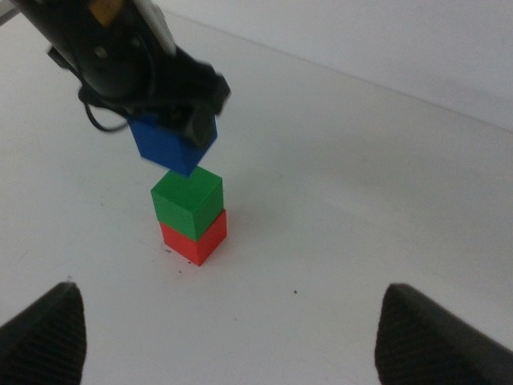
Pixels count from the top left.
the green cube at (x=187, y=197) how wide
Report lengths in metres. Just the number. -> 0.070
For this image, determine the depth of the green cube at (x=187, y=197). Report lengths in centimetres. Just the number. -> 45.6
